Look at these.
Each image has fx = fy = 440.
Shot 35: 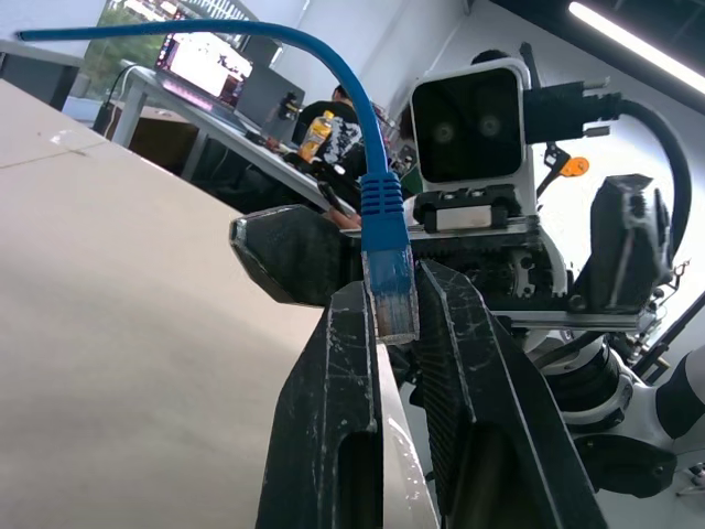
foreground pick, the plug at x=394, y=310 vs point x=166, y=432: The plug at x=394, y=310
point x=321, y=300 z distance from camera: 15 centimeters
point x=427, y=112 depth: 16 centimeters
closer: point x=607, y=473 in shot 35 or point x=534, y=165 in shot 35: Point x=534, y=165 in shot 35
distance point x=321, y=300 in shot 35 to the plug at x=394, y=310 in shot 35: 6 centimeters
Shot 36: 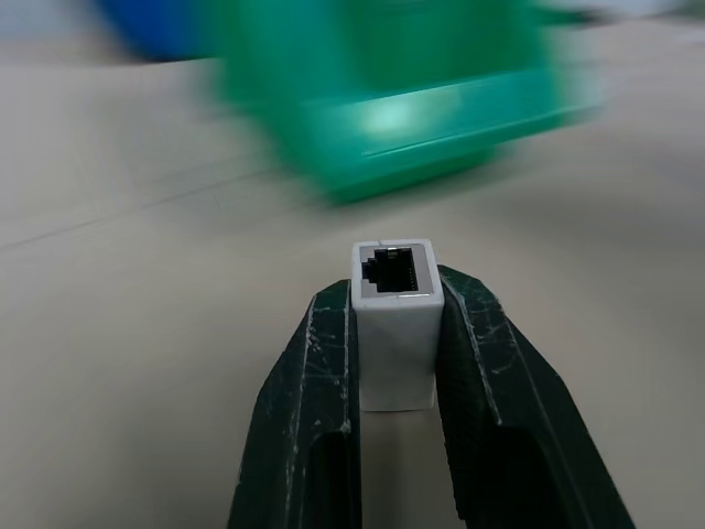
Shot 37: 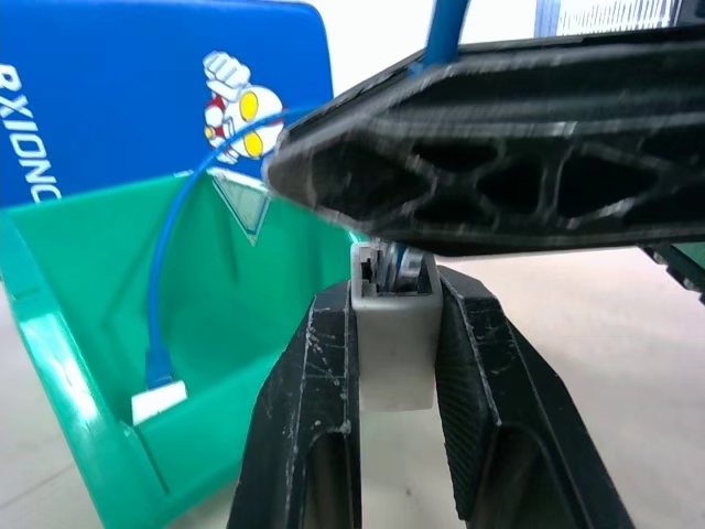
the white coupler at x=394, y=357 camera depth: 9 centimeters
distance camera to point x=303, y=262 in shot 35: 14 centimeters
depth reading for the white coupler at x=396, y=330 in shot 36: 8 centimeters
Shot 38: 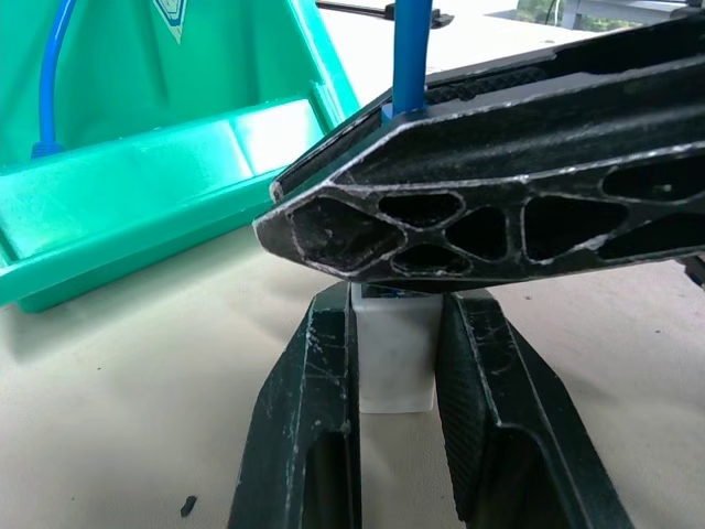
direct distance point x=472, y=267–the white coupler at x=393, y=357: 3 centimeters
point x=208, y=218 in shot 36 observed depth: 17 centimeters
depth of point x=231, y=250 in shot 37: 24 centimeters
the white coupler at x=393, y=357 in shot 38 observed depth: 9 centimeters
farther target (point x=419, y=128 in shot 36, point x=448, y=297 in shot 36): Point x=419, y=128 in shot 36
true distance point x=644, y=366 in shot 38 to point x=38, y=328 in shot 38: 16 centimeters
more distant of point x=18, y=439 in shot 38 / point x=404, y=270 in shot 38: Point x=18, y=439 in shot 38
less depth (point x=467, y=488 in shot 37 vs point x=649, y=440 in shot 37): Point x=467, y=488 in shot 37
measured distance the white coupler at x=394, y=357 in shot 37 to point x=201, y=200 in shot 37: 20 centimeters
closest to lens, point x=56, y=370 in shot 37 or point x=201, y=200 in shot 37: Point x=56, y=370 in shot 37
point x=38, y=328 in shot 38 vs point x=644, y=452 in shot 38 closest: Point x=644, y=452 in shot 38
